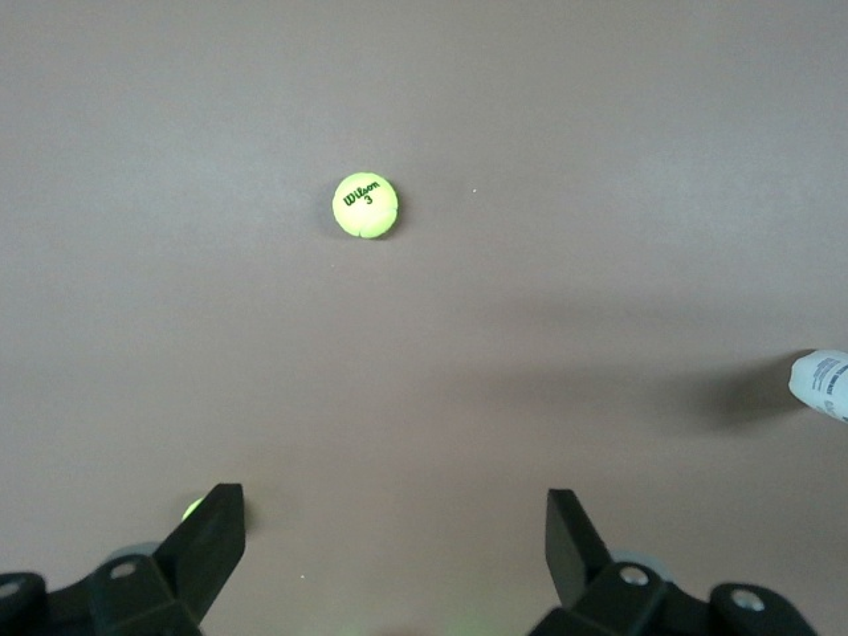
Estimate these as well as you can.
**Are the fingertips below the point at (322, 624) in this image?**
no

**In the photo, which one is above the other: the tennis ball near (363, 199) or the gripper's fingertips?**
the tennis ball near (363, 199)

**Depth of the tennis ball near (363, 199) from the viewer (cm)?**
52.3

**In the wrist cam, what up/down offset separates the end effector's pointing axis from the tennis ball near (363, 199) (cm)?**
up: 15.7

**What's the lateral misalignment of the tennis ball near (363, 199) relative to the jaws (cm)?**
left: 5.6

